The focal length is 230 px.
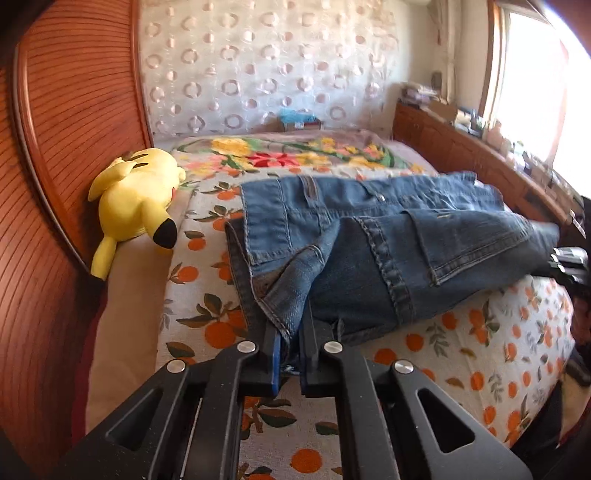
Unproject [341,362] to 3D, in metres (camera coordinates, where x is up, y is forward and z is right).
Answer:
(-0.038, 0.070, 0.017)

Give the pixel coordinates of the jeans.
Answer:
[388, 255]

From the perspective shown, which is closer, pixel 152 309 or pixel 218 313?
pixel 218 313

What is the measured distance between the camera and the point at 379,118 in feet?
5.853

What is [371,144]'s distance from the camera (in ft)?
3.903

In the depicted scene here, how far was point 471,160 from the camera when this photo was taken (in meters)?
1.116

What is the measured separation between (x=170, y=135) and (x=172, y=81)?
48.9 centimetres

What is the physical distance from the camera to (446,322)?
165 mm

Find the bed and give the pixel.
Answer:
(480, 332)

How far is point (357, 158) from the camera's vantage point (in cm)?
103.0

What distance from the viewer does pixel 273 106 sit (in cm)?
162.3

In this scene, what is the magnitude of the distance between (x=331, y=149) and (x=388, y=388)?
116.8 centimetres

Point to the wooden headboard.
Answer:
[67, 122]

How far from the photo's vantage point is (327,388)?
66 mm

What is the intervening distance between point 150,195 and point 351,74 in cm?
188.5

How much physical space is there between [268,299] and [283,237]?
0.105 metres

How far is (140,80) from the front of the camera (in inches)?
25.35

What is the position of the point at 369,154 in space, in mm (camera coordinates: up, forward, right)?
(496, 1083, 421)

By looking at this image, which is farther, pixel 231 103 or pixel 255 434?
pixel 231 103

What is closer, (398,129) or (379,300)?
(379,300)
